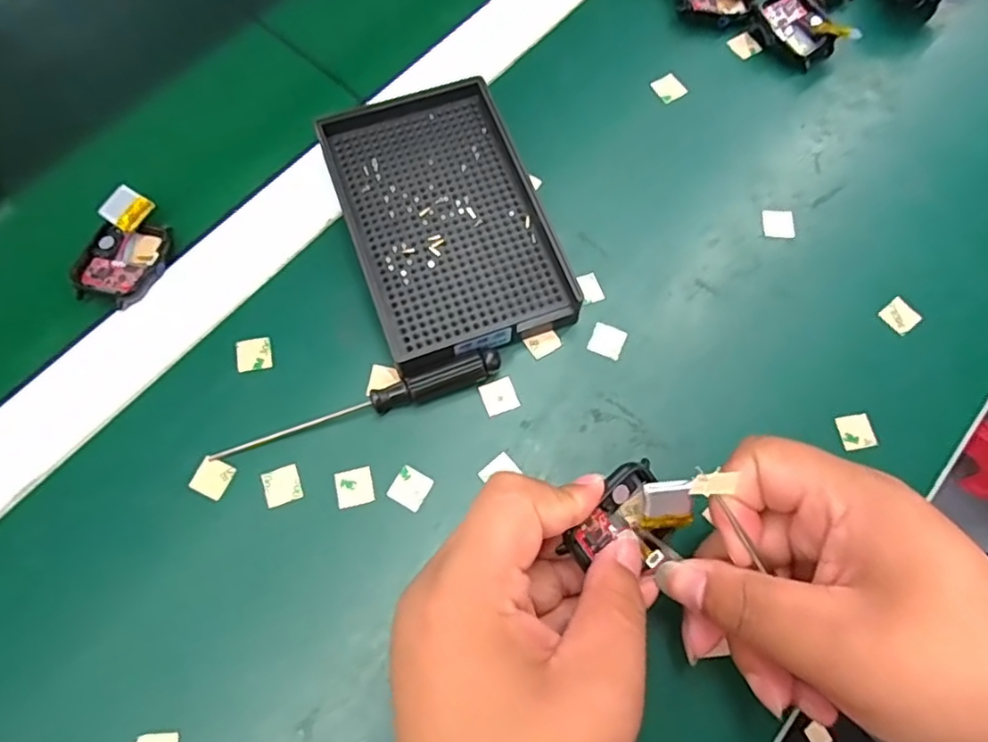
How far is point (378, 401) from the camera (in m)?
0.27
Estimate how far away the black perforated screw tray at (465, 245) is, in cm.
30.5
